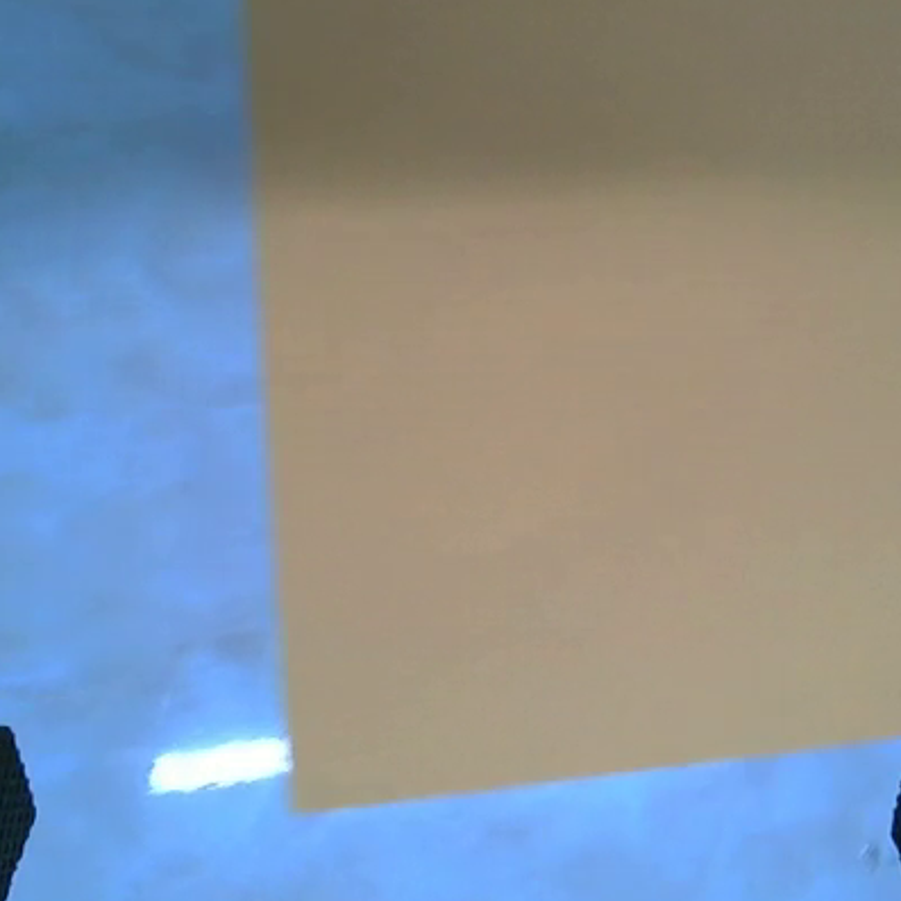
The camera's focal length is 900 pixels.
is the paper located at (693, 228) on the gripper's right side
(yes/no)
yes
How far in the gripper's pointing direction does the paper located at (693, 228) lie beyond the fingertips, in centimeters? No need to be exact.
Looks like 12 cm.
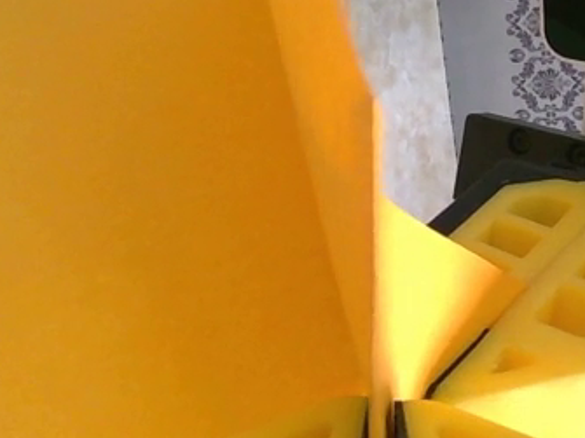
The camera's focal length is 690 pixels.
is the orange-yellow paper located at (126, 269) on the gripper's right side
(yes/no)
no
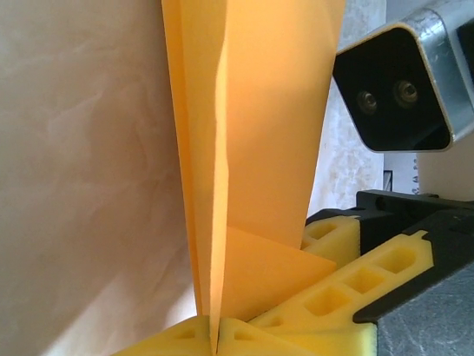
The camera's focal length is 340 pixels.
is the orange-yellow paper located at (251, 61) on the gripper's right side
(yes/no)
yes
